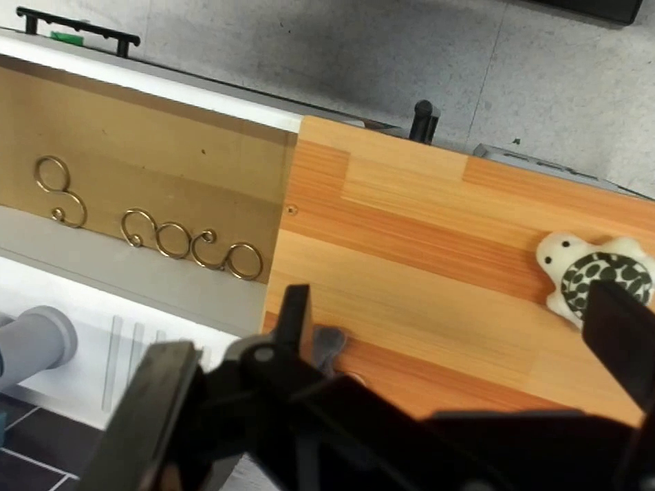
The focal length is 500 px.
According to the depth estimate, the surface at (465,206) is 310mm from the camera.
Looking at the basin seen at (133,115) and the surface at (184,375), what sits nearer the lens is the surface at (184,375).
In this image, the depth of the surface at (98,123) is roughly 462mm.
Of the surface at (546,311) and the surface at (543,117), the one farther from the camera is the surface at (543,117).
